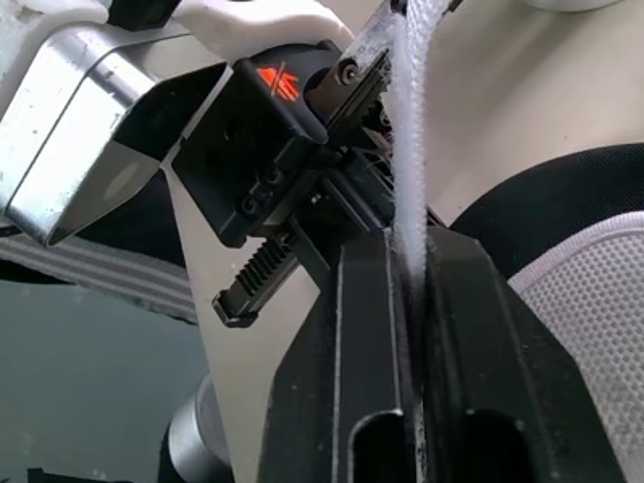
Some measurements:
Input: What's the range from the camera to the spot at x=568, y=288?
(A) 13.4 cm
(B) 9.5 cm
Output: (A) 13.4 cm
Input: Along the viewing direction, how far away is the spot at x=551, y=382?
(A) 3.5 cm
(B) 6.5 cm
Output: (B) 6.5 cm
Input: Would you say the spot at x=334, y=323 sits under 6 cm away from the camera?
(A) Yes
(B) No
Output: (B) No
